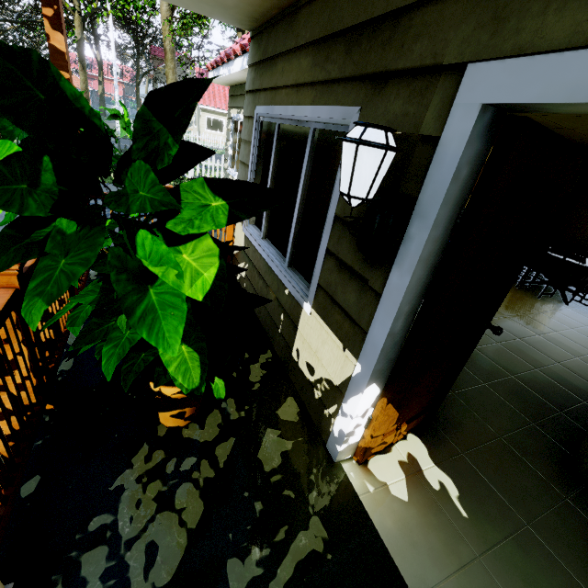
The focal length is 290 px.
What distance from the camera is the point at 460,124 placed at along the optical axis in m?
1.11

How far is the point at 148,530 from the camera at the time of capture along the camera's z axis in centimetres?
151

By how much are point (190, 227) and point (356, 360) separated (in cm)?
127

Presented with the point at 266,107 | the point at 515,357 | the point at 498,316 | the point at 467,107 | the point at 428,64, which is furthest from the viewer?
the point at 498,316

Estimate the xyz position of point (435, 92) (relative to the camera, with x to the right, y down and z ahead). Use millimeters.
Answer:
(590, -844, 1230)

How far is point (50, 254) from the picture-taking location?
841 mm

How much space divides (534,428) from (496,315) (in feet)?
8.09

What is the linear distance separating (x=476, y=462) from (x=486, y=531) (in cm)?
50

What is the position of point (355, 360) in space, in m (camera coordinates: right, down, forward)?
(0.37, 0.40, 1.79)

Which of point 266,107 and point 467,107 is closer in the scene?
point 467,107

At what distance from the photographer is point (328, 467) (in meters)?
1.98

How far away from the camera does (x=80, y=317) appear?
58.4 inches

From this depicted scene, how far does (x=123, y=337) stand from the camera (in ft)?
4.24

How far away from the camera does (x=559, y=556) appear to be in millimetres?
1763

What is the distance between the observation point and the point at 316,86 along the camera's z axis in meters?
2.08

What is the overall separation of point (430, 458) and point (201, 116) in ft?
119

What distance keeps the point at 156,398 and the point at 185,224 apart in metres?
1.39

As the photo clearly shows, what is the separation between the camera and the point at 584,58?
0.79 m

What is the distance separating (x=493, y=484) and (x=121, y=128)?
11.6m

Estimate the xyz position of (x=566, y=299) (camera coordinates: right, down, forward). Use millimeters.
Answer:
(5422, 119, 5852)

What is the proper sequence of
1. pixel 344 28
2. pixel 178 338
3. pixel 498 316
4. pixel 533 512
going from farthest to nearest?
pixel 498 316, pixel 533 512, pixel 344 28, pixel 178 338

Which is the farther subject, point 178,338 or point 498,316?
point 498,316

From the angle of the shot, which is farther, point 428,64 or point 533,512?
point 533,512
